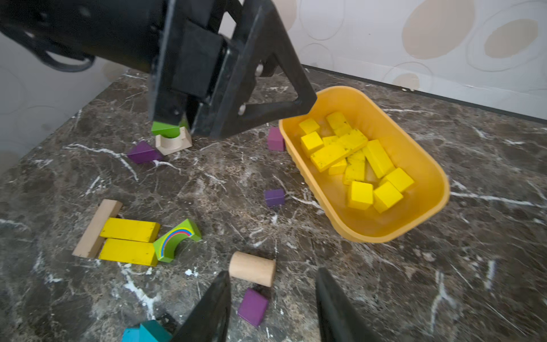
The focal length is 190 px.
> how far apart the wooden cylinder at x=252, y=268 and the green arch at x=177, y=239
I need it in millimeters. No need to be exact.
129 millimeters
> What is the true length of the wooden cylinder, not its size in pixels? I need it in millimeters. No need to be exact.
62 millimeters
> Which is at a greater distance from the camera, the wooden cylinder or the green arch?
The green arch
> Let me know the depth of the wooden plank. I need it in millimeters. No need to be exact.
318 millimeters
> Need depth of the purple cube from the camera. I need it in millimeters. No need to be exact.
234 millimeters
